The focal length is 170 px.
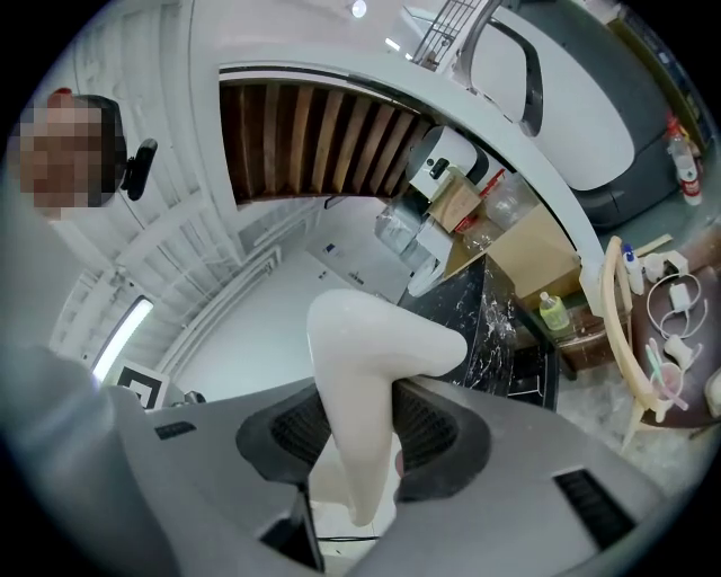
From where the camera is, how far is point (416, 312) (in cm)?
64.4

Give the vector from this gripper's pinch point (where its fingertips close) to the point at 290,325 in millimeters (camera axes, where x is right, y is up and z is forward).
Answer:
(-1143, -484, 2410)

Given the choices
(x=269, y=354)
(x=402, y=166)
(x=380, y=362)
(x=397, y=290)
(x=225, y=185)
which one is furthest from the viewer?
(x=397, y=290)

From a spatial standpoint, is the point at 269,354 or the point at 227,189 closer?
the point at 227,189

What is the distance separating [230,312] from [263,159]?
87.51 inches

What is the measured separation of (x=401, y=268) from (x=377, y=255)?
0.576 m

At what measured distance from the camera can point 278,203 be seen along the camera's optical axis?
205.0 cm

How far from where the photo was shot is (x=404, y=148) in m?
1.809

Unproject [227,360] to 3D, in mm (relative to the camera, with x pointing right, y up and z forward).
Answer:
(-2054, -1041, 2055)

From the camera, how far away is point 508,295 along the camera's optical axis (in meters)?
0.388

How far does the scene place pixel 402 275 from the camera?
3.461 meters

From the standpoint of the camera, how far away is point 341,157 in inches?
65.77

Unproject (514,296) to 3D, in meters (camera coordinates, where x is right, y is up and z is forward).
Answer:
(0.438, -0.018, 0.401)

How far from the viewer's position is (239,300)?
238.3cm

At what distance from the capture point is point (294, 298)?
268.4 centimetres

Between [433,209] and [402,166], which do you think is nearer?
[433,209]

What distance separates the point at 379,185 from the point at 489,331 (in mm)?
2465

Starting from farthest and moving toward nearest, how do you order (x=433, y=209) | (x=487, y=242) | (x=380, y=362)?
(x=433, y=209)
(x=487, y=242)
(x=380, y=362)

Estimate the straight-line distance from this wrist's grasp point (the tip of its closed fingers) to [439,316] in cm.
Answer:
41.8

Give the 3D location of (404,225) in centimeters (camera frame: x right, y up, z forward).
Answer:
(40.7, 63.9, 159.2)

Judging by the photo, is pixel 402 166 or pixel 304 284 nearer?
pixel 402 166

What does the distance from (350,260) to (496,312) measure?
3.005 m

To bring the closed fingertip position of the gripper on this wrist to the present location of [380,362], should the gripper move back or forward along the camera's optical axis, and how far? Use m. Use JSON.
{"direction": "back", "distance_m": 0.029}

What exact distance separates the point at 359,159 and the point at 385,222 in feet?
3.250

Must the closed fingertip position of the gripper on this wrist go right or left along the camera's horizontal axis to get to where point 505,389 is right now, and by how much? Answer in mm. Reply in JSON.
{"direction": "right", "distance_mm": 299}

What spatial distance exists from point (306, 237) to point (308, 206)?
0.643 meters

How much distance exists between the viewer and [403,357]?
7.9cm
